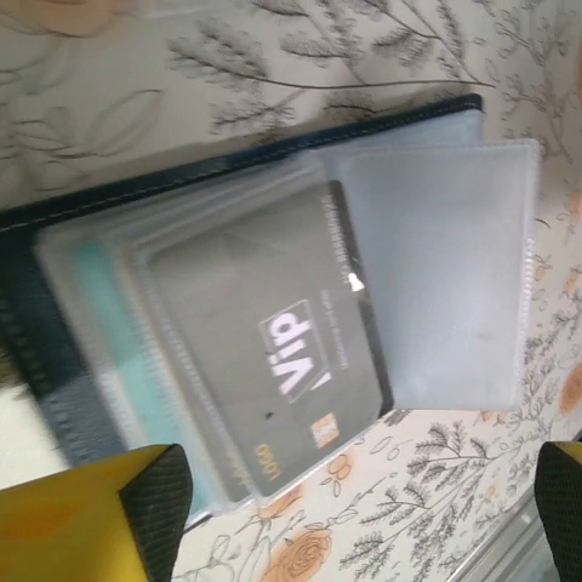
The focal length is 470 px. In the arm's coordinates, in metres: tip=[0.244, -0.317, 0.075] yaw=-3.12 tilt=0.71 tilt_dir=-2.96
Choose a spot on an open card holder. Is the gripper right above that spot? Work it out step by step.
Open card holder: pixel (4, 291)
Going straight down, the gripper lands at: (243, 371)
Gap right in the image ≈ -0.047 m
Gap up in the image ≈ 0.034 m
Image right, in the arm's axes = (cos(yaw), sin(yaw)) = (cos(-3.12), sin(-3.12)) = (-1.000, -0.022)
Image up, in the arm's axes = (-sin(yaw), cos(yaw)) = (0.022, -1.000)
Move = gap right · image right + gap up · image up = -0.047 · (-1.000, -0.022) + 0.034 · (0.022, -1.000) = (0.048, -0.033) m
Goal = tip + move = (0.244, -0.317) + (0.048, -0.033) = (0.292, -0.350) m
Distance to move = √(0.048² + (-0.033)²) = 0.058 m
Lined up (within 0.02 m)? 0.058 ≥ 0.02, so no
